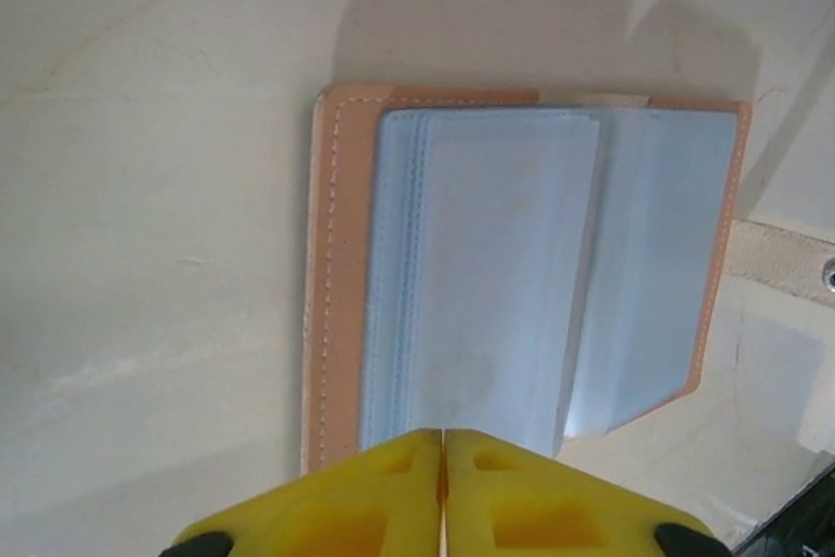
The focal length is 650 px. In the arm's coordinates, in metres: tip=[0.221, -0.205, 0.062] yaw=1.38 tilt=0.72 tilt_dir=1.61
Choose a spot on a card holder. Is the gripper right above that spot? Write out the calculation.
Card holder: at (513, 272)
Where the gripper would land: (295, 350)
Error right in the image ≈ 0.052 m
Error up in the image ≈ 0.005 m
Image right, in the arm's axes = (cos(yaw), sin(yaw)) = (cos(1.38), sin(1.38)) = (0.190, 0.982)
Image up, in the arm's axes = (-sin(yaw), cos(yaw)) = (-0.982, 0.190)
Move = error right × image right + error up × image up = 0.052 × (0.190, 0.982) + 0.005 × (-0.982, 0.190) = (0.005, 0.052) m
New position = tip + move = (0.221, -0.205) + (0.005, 0.052) = (0.226, -0.153) m
Length of the move = √(0.005² + 0.052²) = 0.052 m
Lined up (within 0.02 m)? 0.052 ≥ 0.02, so no
